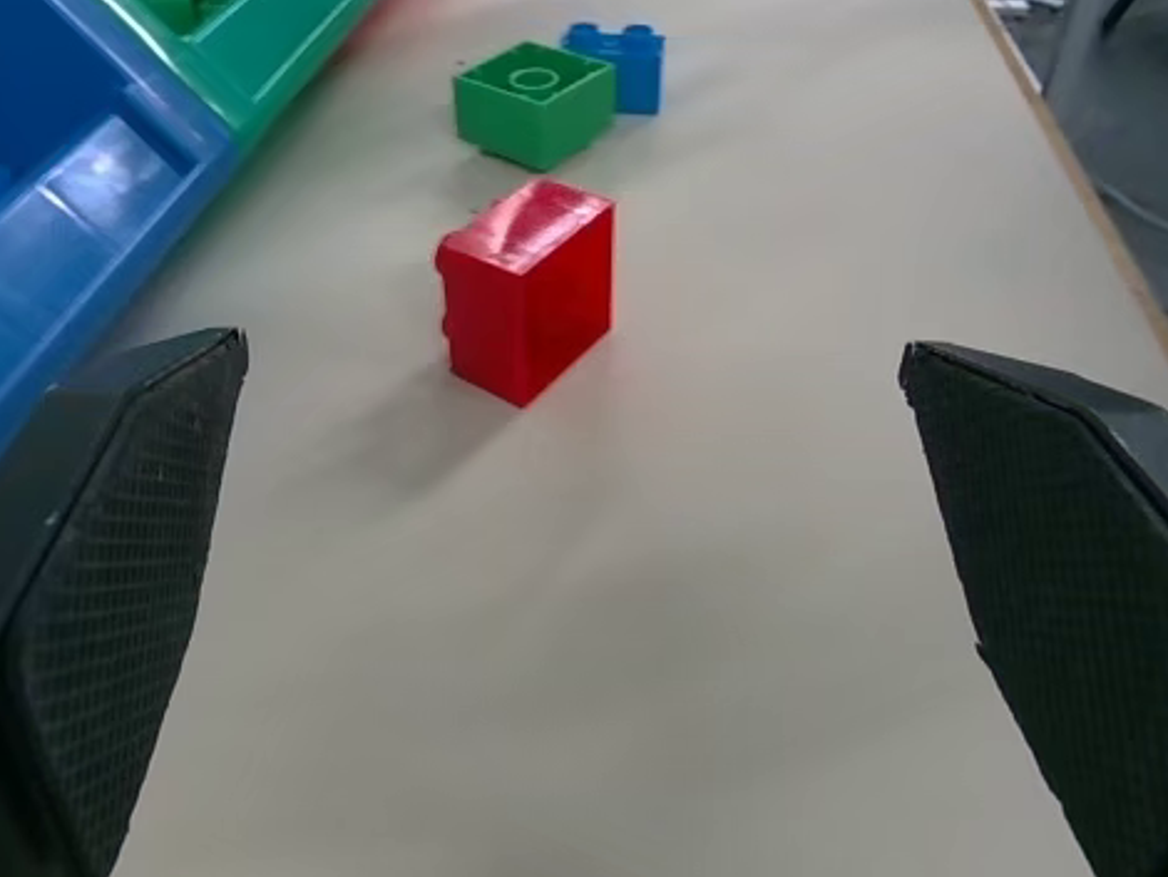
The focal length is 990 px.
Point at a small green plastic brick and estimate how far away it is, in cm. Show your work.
Position in the image: (538, 103)
Edge pixels: (456, 84), (607, 126)
Size in pixels = √((607 - 456)² + (126 - 84)²) = 157 px
Actual size ≈ 4.4 cm
Distance = focal length · actual size / size in pixels = 990 · 4.4 / 157 = 27.7 cm
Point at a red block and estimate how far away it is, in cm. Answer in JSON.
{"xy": [525, 277], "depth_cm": 17.9}
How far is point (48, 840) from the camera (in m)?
0.06
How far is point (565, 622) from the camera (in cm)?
15.1
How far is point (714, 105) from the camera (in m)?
0.30
